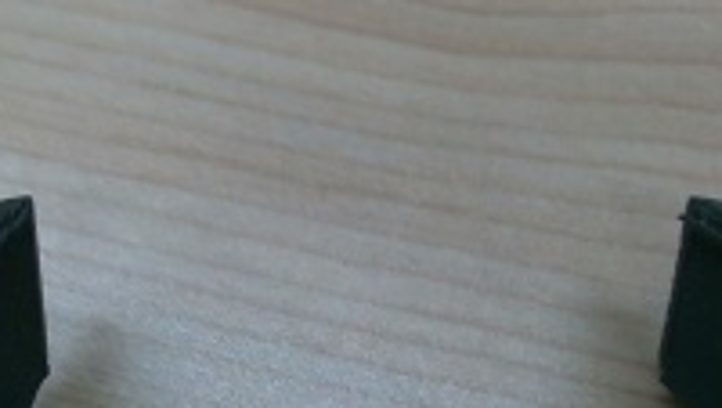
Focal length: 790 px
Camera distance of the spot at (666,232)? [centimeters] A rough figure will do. Roughly 12 centimeters.
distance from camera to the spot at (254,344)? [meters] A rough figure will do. Roughly 0.11 meters from the viewpoint.
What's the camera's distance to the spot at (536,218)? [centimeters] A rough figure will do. 12 centimeters from the camera.
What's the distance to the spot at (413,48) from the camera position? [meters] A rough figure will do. 0.13 meters.
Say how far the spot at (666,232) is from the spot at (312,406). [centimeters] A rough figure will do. Approximately 6 centimeters.
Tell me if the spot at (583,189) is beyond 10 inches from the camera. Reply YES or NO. NO
